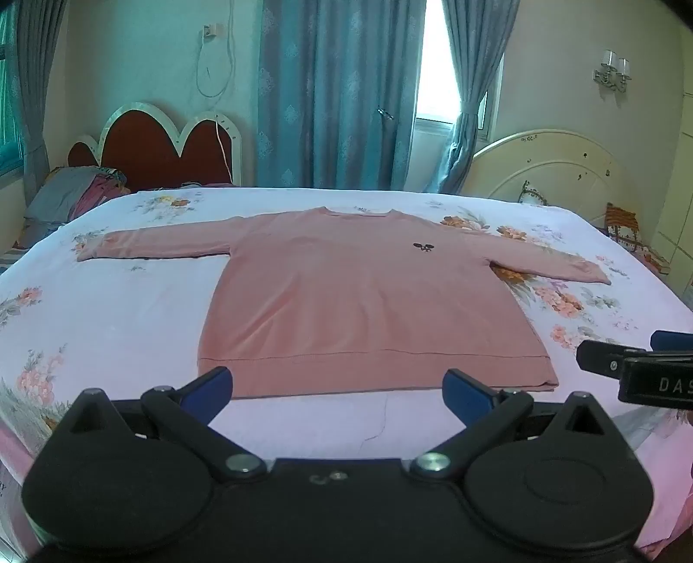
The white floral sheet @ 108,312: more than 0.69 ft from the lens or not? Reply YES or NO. YES
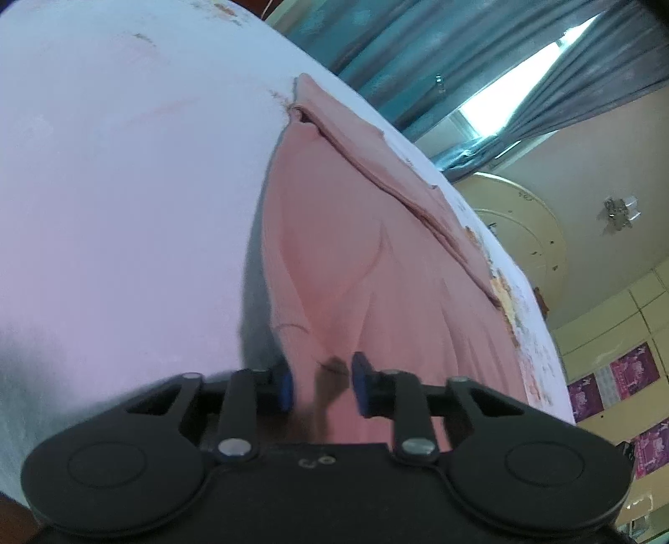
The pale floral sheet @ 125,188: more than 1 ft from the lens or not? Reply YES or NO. NO
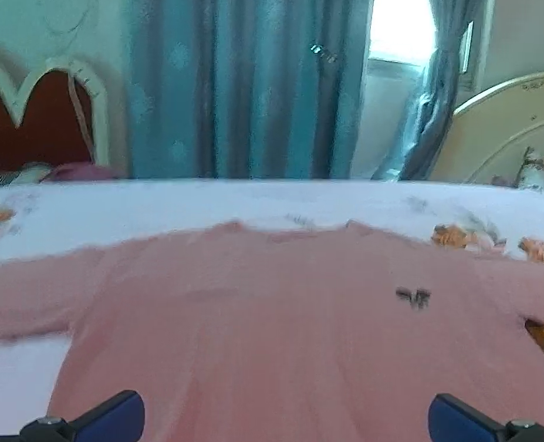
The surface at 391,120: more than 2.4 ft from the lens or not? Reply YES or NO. YES
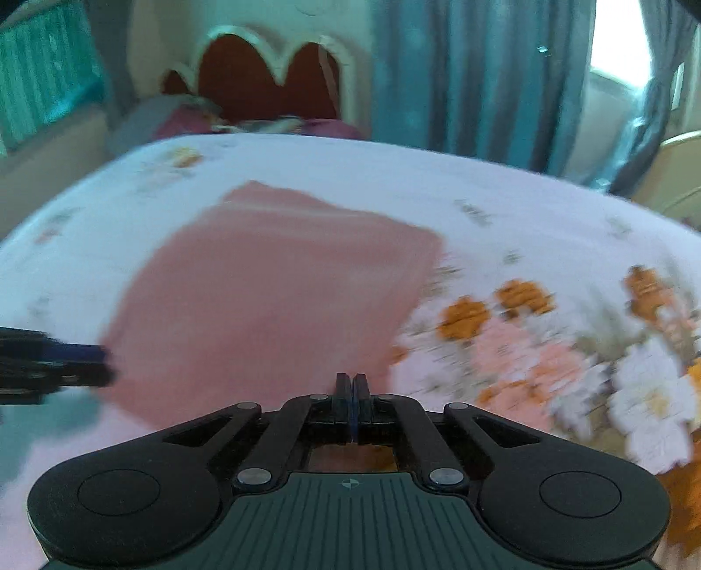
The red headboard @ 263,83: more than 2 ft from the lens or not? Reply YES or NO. YES
